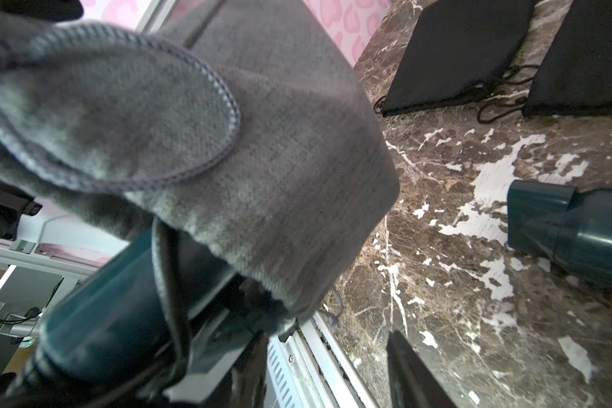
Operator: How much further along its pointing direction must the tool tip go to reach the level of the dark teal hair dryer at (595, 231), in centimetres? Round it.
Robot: The dark teal hair dryer at (595, 231) is 7cm ahead.
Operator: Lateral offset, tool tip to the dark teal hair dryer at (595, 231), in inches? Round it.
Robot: Looks like 7in to the right.
